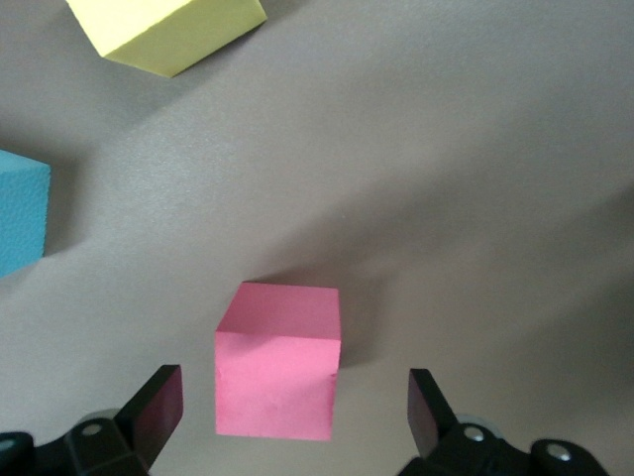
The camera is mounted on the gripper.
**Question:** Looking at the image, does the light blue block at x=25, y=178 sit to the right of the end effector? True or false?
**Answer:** False

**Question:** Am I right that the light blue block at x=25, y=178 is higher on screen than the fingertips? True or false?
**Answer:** True.

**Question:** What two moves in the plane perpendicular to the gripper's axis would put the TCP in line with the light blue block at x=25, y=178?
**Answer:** You'd move 14.4 cm to the left and 9.2 cm up.

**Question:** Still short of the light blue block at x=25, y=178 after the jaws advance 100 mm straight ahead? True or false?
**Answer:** False

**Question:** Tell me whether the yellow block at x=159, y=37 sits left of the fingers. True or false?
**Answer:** True

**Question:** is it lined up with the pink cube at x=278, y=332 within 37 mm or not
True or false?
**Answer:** True

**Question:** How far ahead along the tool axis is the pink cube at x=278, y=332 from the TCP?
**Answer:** Looks like 1.9 cm.

